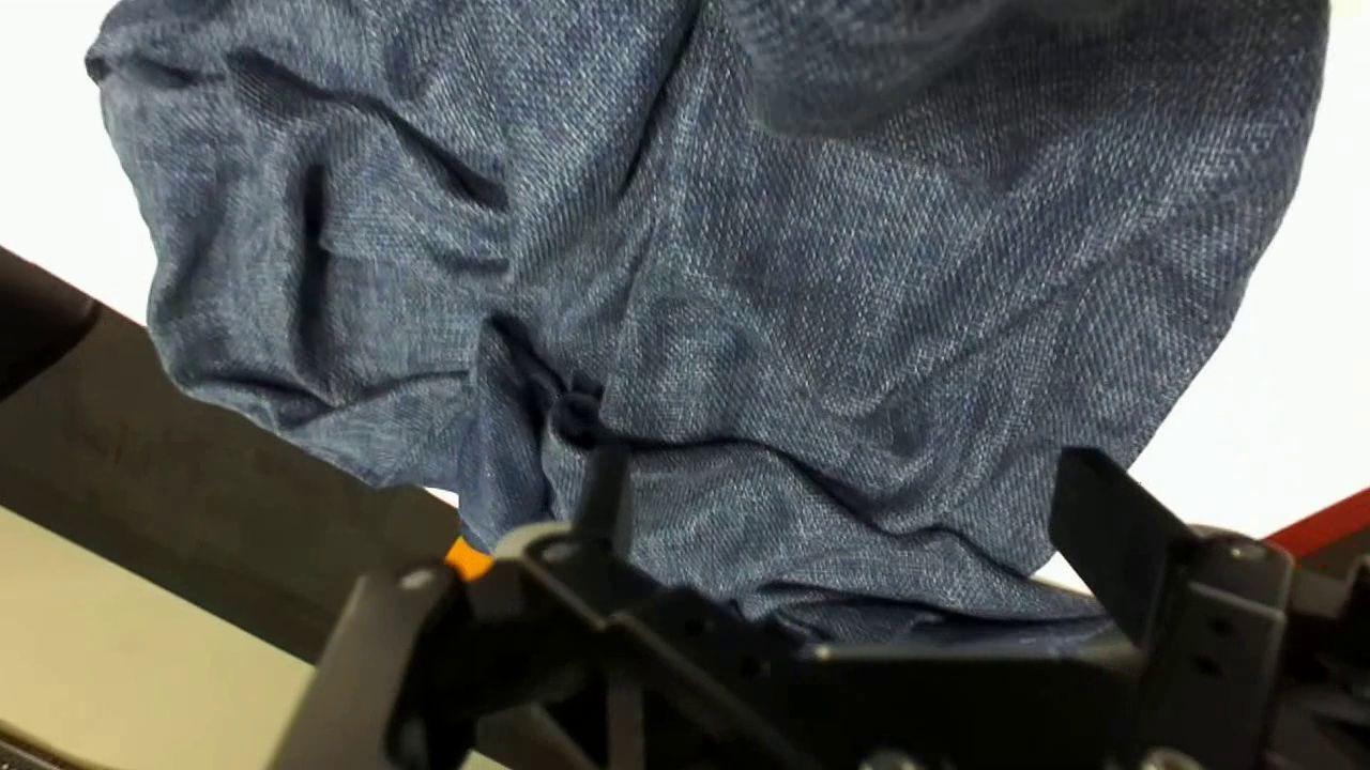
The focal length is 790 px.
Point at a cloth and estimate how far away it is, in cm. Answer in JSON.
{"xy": [858, 233], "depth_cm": 40.0}
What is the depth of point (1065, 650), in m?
0.533
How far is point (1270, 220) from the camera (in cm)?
34.6
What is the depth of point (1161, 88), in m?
0.328
